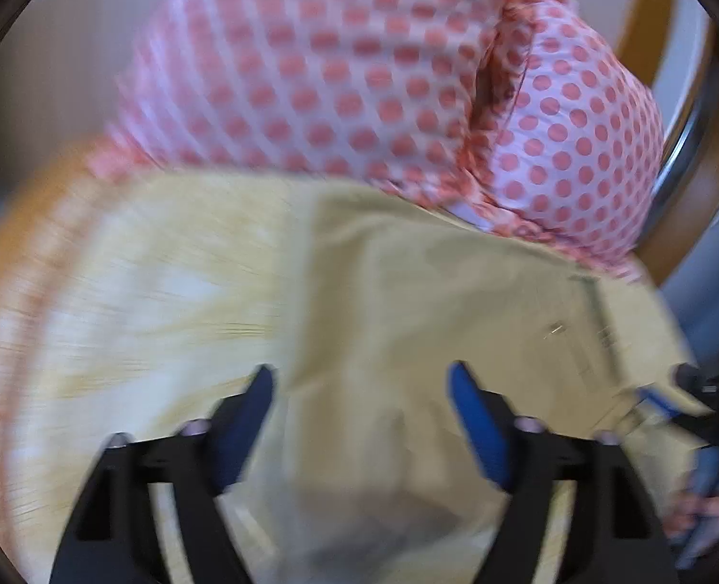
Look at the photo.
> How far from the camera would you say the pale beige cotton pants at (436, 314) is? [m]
0.194
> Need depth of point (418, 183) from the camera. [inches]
12.4
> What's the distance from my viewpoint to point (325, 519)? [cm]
11.3
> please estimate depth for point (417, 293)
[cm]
20.1
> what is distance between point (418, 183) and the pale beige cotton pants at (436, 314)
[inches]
7.2
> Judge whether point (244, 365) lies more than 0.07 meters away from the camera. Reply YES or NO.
YES.
